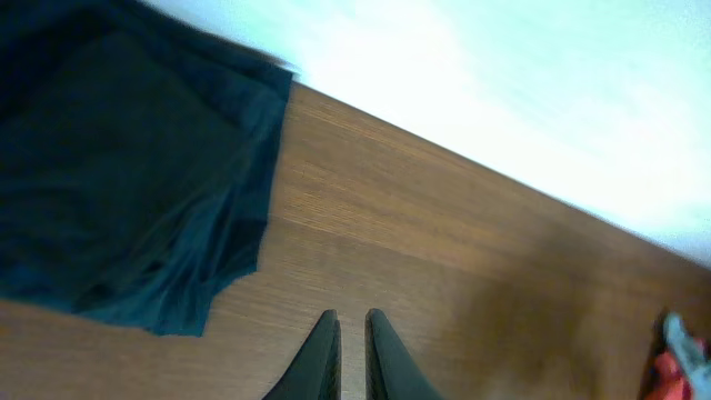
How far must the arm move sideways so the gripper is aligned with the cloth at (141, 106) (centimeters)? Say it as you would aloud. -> sixteen centimetres left
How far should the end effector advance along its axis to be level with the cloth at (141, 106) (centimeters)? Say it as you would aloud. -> twenty centimetres
